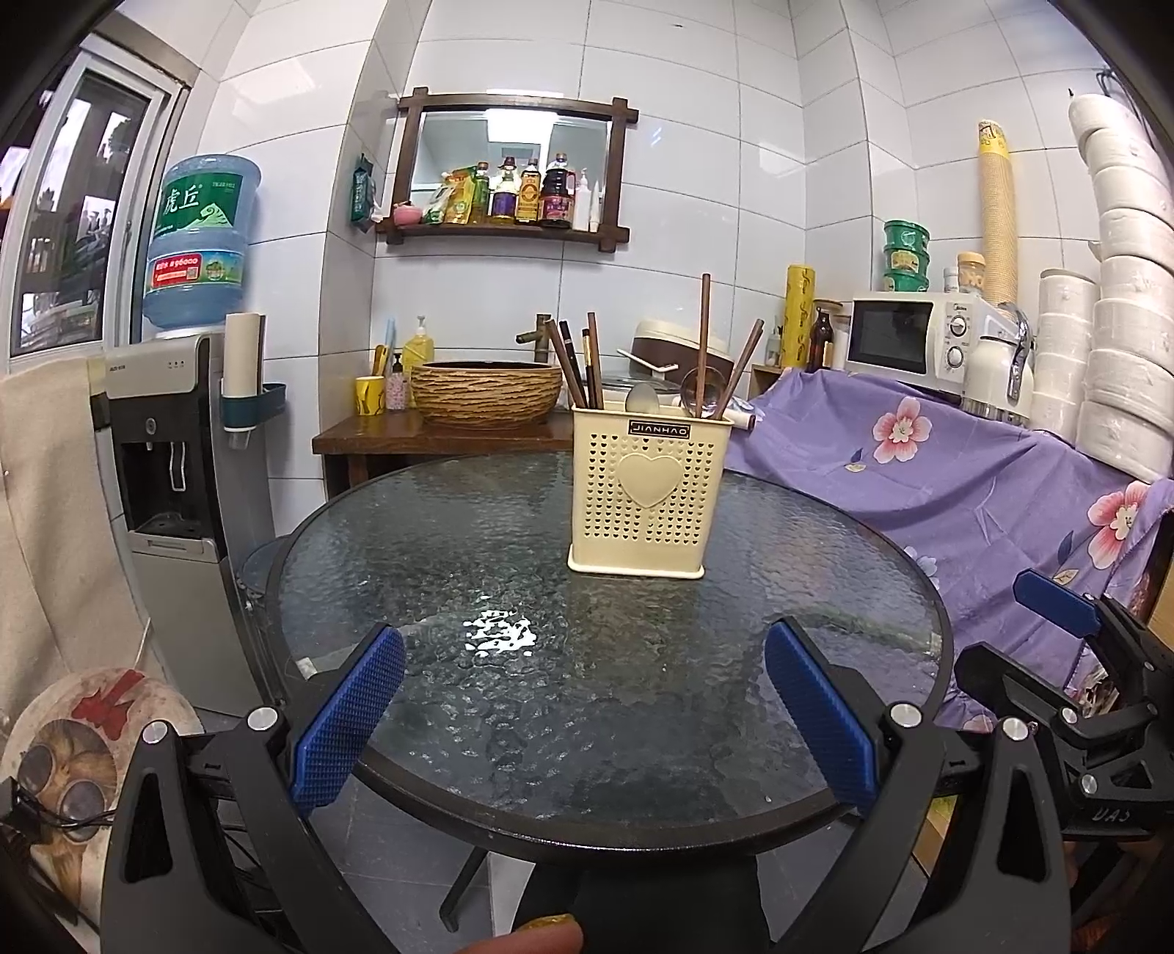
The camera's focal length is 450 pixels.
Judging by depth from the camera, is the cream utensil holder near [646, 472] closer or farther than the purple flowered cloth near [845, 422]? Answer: Closer.
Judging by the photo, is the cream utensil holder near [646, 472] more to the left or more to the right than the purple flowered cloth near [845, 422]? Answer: Left.
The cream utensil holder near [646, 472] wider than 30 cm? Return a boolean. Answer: False
